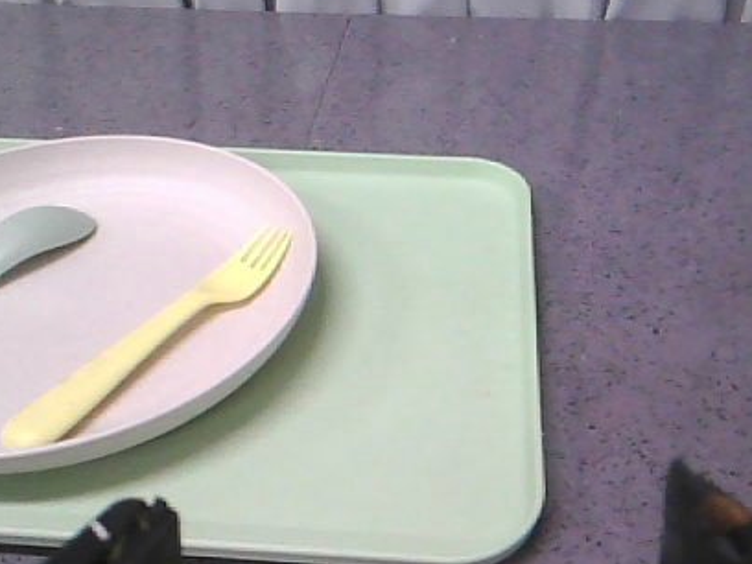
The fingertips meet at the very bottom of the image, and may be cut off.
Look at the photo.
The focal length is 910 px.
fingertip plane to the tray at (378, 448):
212 mm
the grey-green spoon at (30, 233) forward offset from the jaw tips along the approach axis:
326 mm
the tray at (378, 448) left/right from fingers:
left by 11 mm
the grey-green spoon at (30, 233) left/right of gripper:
left
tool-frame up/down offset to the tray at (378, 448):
down by 103 mm
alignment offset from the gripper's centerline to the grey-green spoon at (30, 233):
left by 182 mm / down by 50 mm
